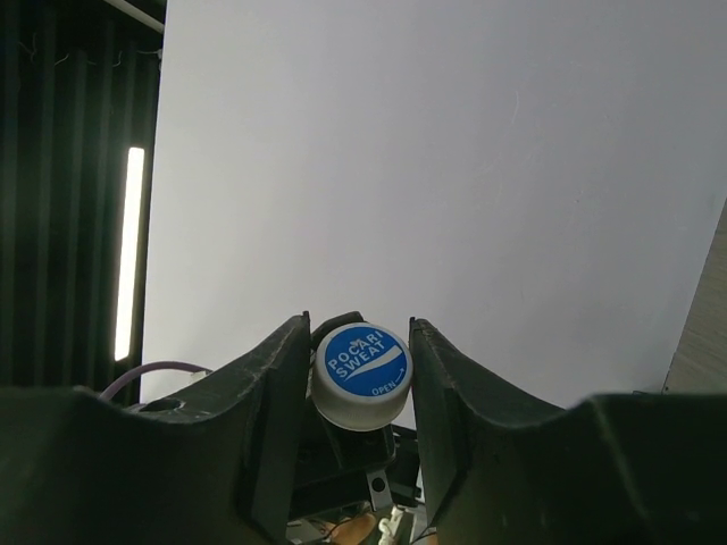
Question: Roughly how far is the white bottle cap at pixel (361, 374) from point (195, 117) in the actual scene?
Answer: Approximately 31.4 inches

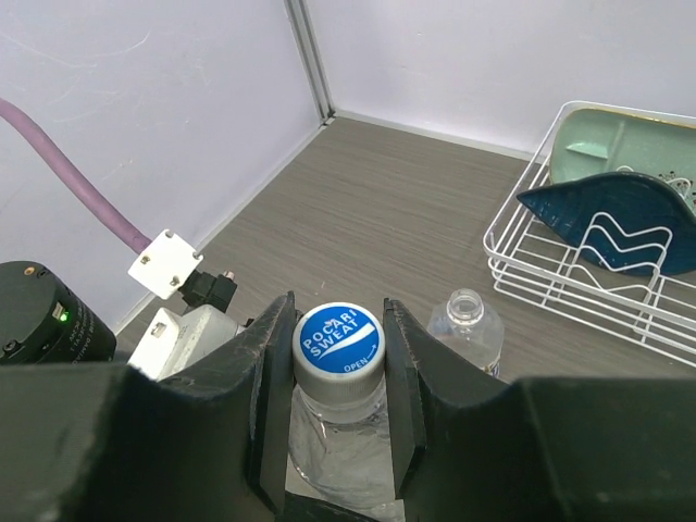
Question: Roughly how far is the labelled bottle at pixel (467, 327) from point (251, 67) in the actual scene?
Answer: Approximately 25.2 inches

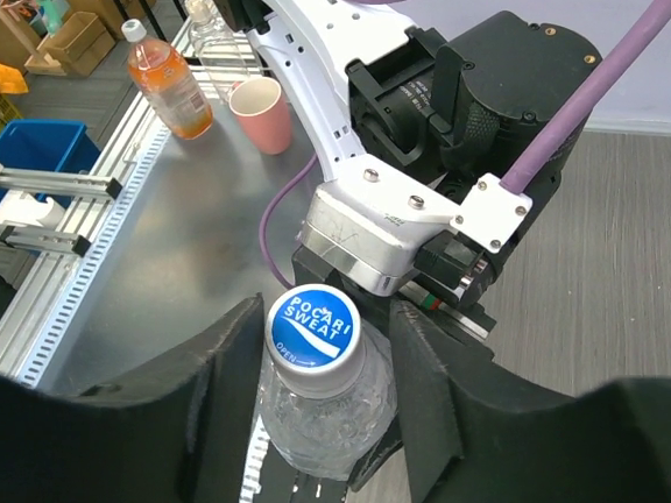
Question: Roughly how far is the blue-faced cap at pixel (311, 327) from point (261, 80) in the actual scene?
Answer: Approximately 25.5 inches

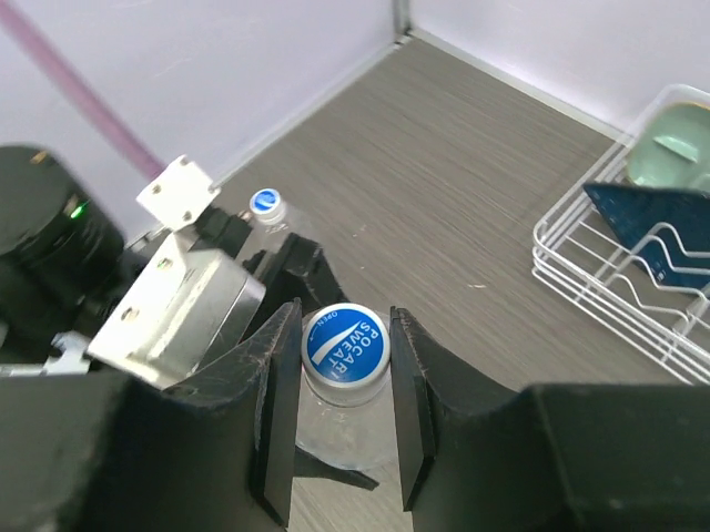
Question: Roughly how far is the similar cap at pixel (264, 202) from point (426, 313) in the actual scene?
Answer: Approximately 10.4 inches

